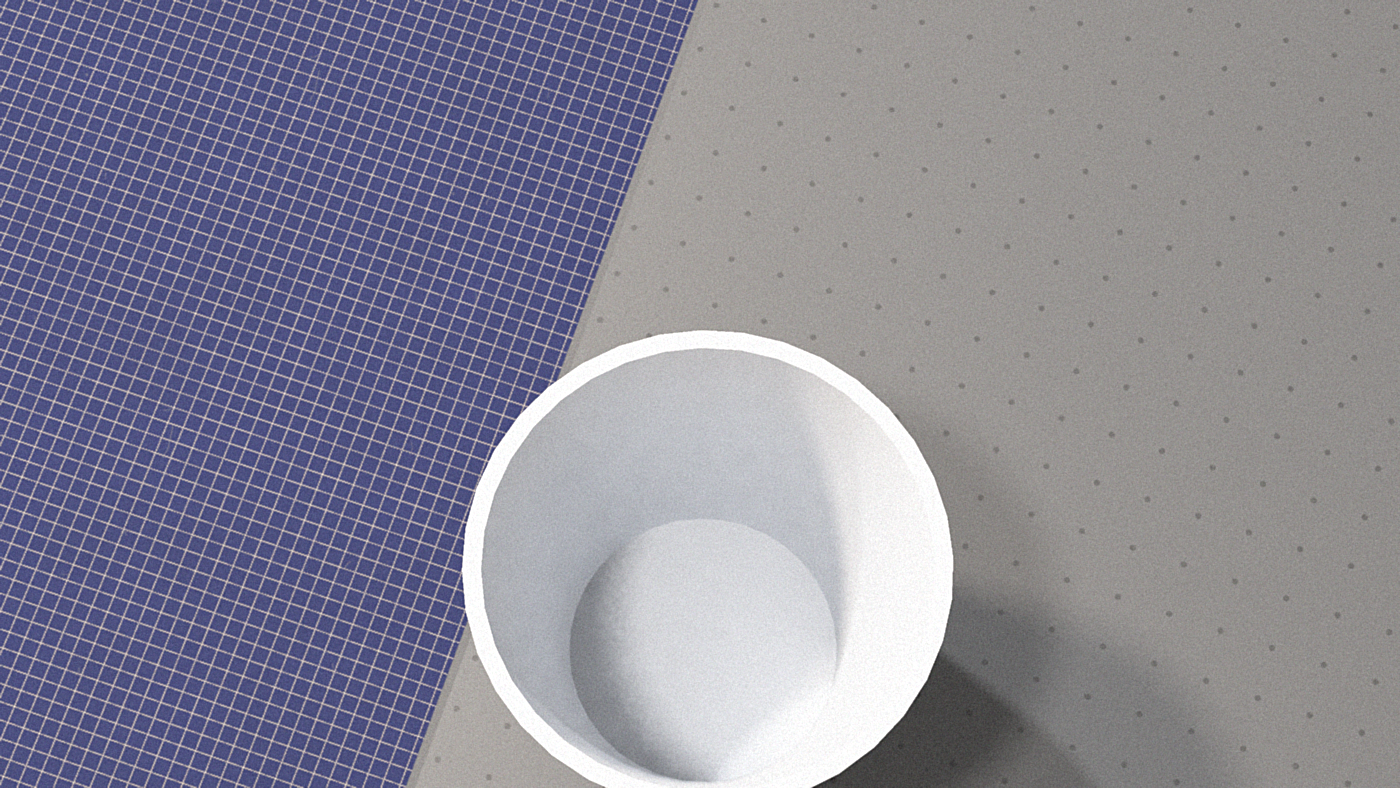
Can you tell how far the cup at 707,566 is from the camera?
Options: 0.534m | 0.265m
0.534m
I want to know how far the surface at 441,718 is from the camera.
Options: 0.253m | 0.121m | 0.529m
0.529m
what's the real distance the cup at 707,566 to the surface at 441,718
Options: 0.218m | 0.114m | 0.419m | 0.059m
0.059m
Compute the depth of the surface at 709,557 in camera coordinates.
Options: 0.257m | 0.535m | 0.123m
0.535m
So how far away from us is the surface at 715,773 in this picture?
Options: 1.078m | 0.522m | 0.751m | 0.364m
0.522m
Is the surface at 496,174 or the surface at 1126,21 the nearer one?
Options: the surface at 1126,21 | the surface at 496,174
the surface at 1126,21
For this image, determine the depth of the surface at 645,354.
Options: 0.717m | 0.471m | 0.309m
0.471m
